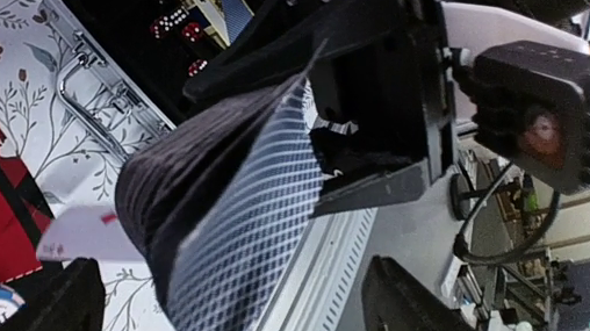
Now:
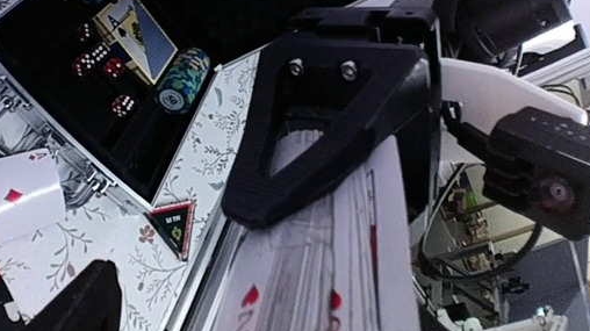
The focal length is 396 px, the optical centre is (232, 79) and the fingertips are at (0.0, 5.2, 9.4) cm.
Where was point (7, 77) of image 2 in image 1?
[83, 33]
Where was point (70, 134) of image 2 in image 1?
[144, 93]
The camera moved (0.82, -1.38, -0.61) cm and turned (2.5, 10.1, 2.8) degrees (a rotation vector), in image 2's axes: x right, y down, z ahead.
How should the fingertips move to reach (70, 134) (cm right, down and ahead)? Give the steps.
Match in image 1: (144, 93)
Lens distortion: too large to triangulate
Estimated depth ≈ 28.6 cm
Right of the camera ≈ -12.5 cm
Down from the camera ≈ 4.2 cm
From the fingertips = (right, down, depth) - fingertips = (-12.5, 4.2, 28.6) - (0.0, 5.2, 9.4) = (-12.5, -1.0, 19.2) cm
Is that point where the fingertips would close? no
